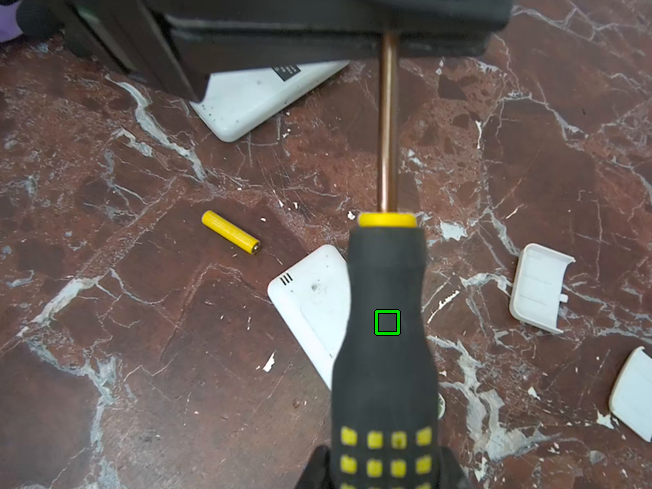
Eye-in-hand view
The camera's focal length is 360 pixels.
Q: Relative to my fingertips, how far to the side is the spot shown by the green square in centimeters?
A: 0.3 cm right
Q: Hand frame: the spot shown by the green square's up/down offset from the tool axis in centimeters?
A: 4.1 cm up
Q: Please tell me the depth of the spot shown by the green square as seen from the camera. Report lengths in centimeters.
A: 7.7 cm
